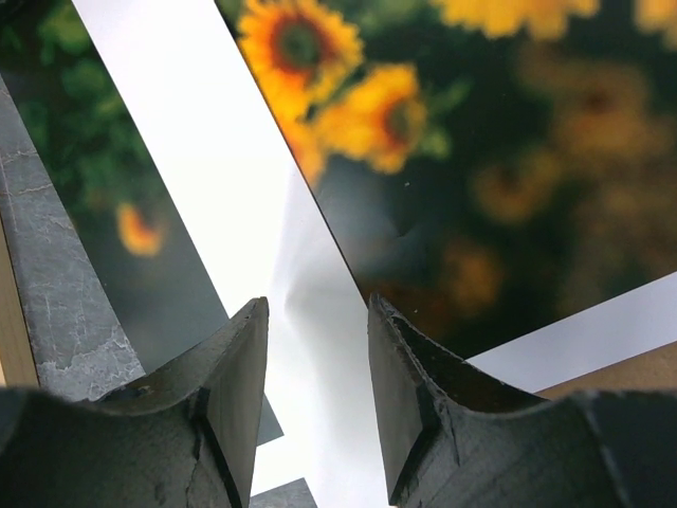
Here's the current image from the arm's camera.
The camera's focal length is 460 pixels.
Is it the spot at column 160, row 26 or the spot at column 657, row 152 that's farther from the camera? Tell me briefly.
The spot at column 160, row 26 is deeper.
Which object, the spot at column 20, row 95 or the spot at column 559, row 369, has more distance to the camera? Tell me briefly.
The farther one is the spot at column 20, row 95.
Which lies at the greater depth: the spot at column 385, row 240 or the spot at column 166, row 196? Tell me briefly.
I'd go with the spot at column 166, row 196.
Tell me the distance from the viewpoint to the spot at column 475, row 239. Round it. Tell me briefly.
6 inches or so.
